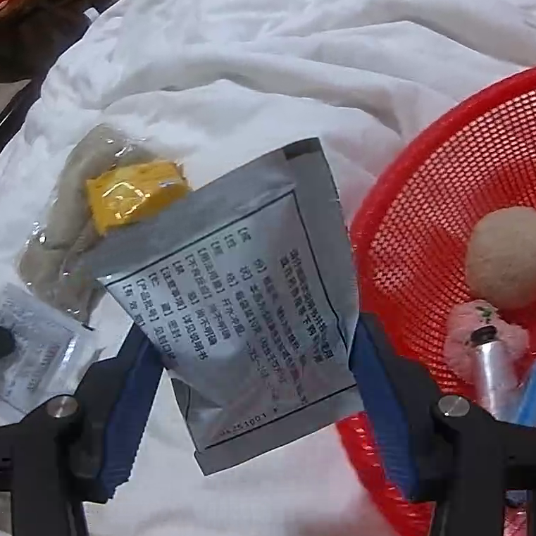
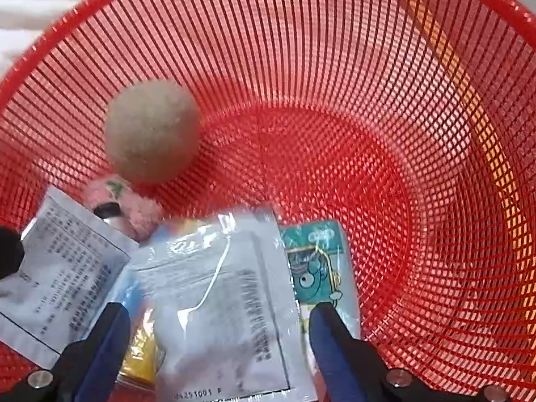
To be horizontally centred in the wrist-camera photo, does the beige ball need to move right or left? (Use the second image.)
right
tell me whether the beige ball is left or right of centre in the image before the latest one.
right
